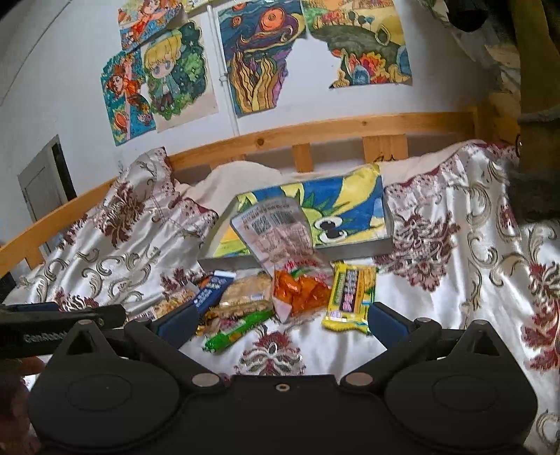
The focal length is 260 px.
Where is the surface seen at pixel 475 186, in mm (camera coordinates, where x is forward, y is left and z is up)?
(357, -332, 96)

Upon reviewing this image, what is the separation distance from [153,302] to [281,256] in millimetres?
224

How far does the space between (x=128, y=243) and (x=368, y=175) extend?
1.885ft

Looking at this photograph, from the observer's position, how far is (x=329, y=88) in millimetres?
623

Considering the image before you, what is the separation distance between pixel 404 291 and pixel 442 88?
61.3 centimetres

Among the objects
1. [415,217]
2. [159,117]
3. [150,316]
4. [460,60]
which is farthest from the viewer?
[159,117]

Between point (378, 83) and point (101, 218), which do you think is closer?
point (101, 218)

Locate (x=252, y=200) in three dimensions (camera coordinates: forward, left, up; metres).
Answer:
(0.647, 0.076, 0.102)

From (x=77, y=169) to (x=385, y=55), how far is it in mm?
1387

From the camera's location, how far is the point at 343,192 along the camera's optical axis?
0.571 metres

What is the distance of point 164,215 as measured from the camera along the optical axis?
23.78 inches

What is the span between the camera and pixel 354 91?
611 millimetres

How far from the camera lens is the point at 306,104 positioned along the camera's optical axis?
66.1cm

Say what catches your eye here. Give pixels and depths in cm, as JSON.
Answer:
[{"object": "yellow bar", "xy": [350, 297], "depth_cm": 28.5}, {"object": "green stick", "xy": [238, 330], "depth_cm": 30.0}]

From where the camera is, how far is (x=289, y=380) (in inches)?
2.26

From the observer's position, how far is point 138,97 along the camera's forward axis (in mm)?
739

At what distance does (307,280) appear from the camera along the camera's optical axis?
13.61 inches

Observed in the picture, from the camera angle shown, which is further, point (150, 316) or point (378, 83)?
point (378, 83)
